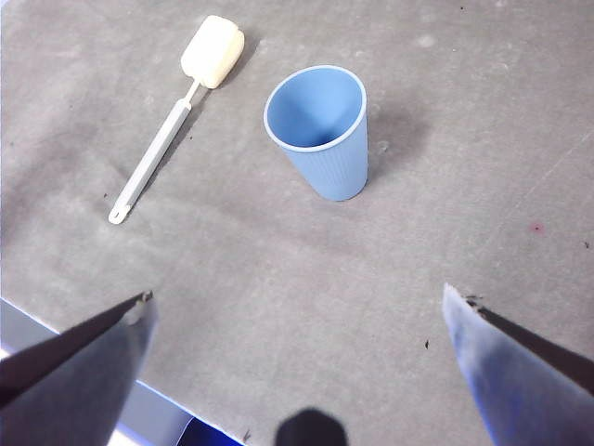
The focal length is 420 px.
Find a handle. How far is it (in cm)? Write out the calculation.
Location: (182, 107)
Edges: (112, 222), (186, 100)
Span in the image = sqrt((186 - 112)^2 + (222 - 100)^2) = 143 px
Actual span: about 16.5 cm
Depth = focal length * actual span / span in the image = 420 * 16.5 / 143 = 48.5 cm
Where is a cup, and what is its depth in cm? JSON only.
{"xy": [316, 109], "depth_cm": 36.6}
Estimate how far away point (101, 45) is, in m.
0.61
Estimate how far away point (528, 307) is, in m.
0.33
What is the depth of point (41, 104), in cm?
58.8
